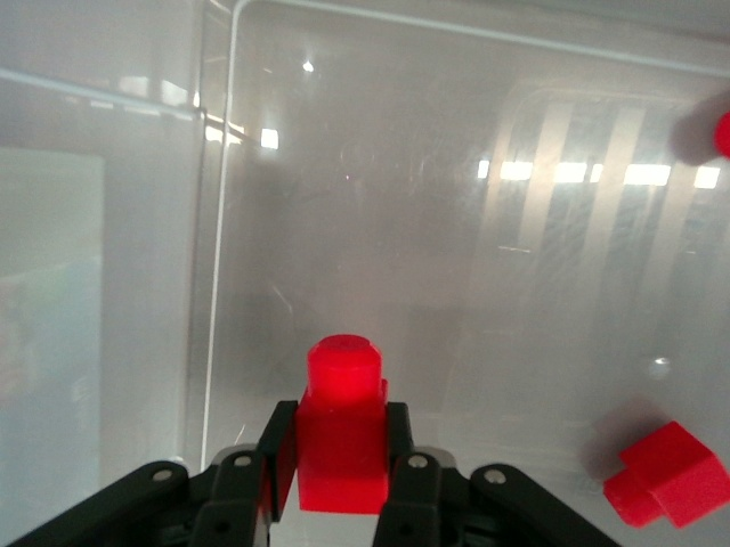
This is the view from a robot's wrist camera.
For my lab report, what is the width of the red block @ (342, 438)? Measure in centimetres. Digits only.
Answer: 3.0
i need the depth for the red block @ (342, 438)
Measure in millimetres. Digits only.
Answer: 145
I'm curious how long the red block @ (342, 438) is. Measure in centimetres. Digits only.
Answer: 6.0
